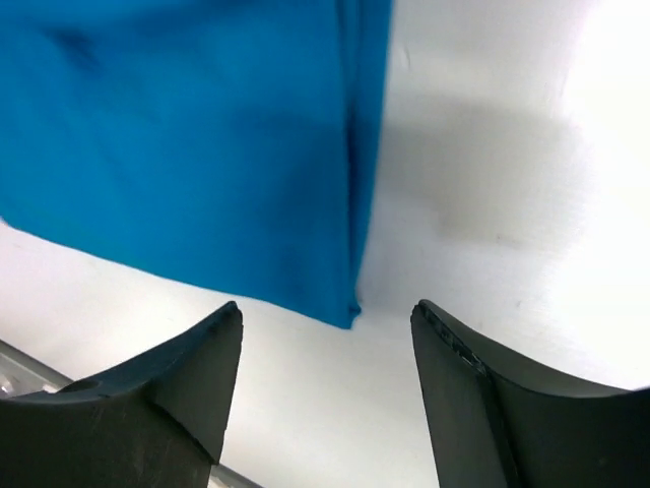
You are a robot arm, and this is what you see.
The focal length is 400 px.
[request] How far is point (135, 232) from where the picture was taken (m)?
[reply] The depth is 0.227 m.
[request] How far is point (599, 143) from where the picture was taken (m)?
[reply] The depth is 0.135 m.
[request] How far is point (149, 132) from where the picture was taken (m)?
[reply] The depth is 0.191 m.
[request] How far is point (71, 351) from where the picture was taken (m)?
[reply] The depth is 0.368 m.
